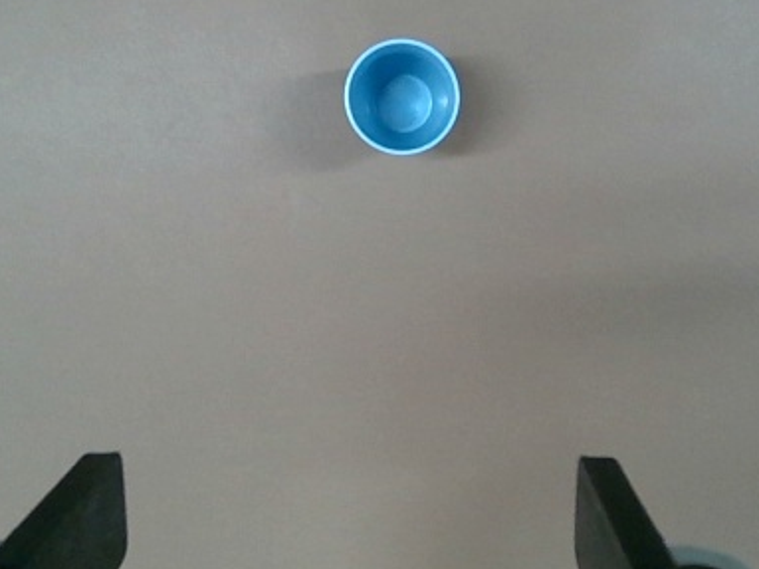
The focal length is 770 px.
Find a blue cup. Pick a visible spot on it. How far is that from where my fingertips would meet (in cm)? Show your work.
Where the fingertips would meet: at (350, 503), depth ≈ 16.4 cm
Blue cup: at (403, 94), depth ≈ 60.4 cm
Forward = object depth - fingertip depth = 60.4 - 16.4 = 44.0 cm
Right of the fingertips ≈ 1.4 cm
Down from the fingertips ≈ -15.5 cm
Straight-line distance = sqrt(forward^2 + right^2 + down^2) = sqrt(44.0^2 + 1.4^2 + (-15.5)^2) = 46.7 cm
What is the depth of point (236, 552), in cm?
66.3
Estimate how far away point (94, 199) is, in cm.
63.2
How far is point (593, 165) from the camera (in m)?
0.630
